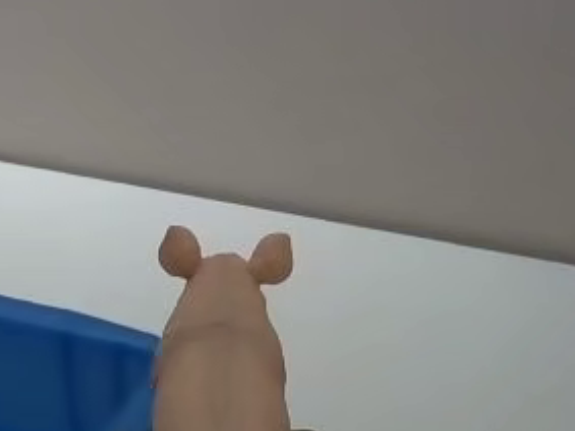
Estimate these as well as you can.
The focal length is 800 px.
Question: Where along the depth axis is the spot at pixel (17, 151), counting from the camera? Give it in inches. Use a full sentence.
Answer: The picture puts the spot at pixel (17, 151) at a depth of 24.1 in.

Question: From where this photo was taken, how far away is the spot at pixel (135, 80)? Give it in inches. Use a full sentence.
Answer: Seen from the camera, the spot at pixel (135, 80) lies at a depth of 22.1 in.

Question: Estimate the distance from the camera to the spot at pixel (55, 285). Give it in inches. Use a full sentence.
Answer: The distance from the camera to the spot at pixel (55, 285) is 18.5 in.

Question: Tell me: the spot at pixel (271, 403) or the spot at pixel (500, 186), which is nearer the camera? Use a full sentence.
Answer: Between the spot at pixel (271, 403) and the spot at pixel (500, 186), the one more in the foreground is the spot at pixel (271, 403).

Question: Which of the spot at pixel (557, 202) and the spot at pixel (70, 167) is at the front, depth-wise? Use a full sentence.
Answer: Between the spot at pixel (70, 167) and the spot at pixel (557, 202), the nearer to the camera turns out to be the spot at pixel (557, 202).

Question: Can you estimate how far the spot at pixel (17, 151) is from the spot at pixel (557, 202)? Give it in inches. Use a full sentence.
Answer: In the real scene, the spot at pixel (557, 202) and the spot at pixel (17, 151) are separated by 15.4 in, point to point.

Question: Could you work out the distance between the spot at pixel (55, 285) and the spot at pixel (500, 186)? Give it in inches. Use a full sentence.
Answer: The direct distance between the spot at pixel (55, 285) and the spot at pixel (500, 186) works out to 11.3 in.

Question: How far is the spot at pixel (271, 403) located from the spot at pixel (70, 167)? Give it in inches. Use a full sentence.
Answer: From the spot at pixel (271, 403) to the spot at pixel (70, 167) it is 19.0 in.

